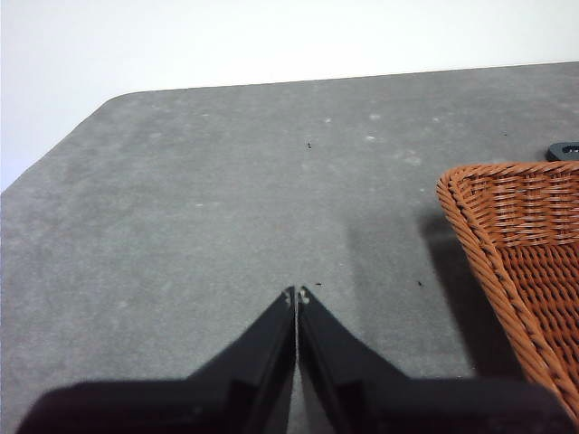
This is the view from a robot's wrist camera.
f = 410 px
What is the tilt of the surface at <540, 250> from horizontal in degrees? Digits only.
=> 8
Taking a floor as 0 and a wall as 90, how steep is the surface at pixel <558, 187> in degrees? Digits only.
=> 69
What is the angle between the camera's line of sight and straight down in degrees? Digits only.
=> 56
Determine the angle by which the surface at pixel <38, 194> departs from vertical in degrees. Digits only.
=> 90
